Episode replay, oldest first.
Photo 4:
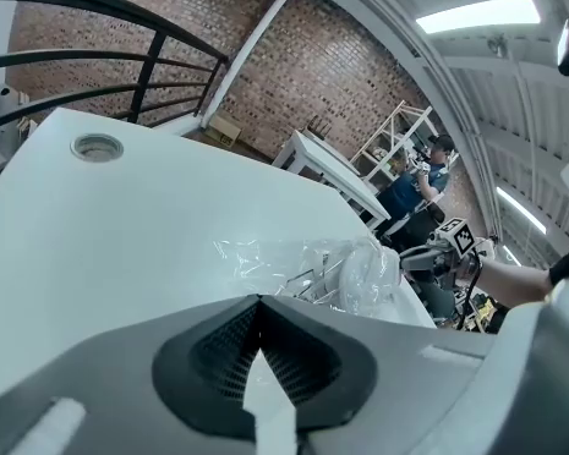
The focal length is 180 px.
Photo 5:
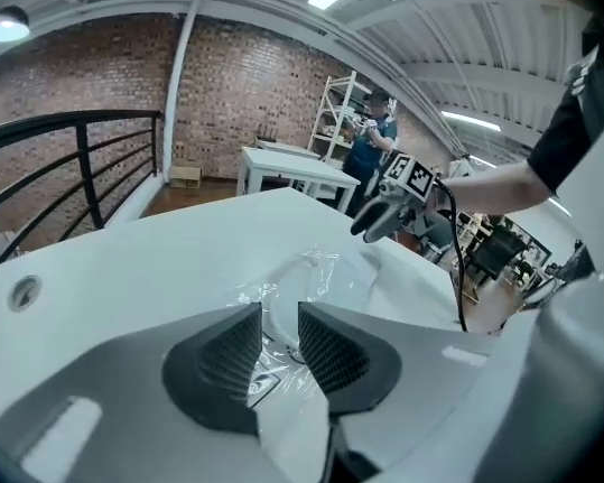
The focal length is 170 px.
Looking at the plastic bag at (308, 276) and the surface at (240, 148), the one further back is the surface at (240, 148).
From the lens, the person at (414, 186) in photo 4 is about 1.6m away.
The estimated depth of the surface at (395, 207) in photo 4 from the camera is 1.8m.
